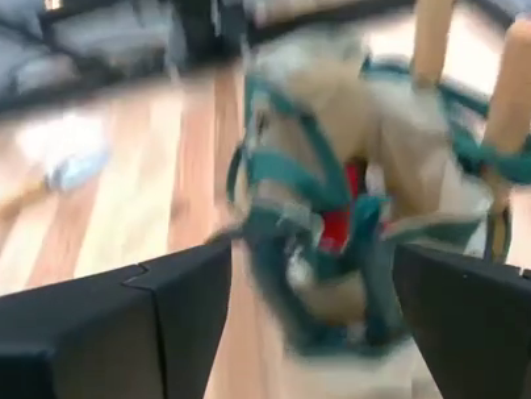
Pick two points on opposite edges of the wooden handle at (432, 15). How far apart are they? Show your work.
Actual size ≈ 1.7 cm
Endpoints: (416, 14), (450, 18)
Size in the image = √((450 − 416)² + (18 − 14)²) = 34 px
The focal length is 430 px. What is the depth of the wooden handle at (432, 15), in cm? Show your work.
Distance from the camera = focal length × actual size / size in the image = 430 × 1.7 / 34 = 21.5 cm
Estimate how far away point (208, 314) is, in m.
0.081
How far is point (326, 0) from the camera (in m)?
0.681
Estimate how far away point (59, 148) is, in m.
0.551
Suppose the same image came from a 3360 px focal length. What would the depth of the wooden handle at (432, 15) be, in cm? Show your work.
Distance from the camera = focal length × actual size / size in the image = 3360 × 1.7 / 34 = 168.0 cm
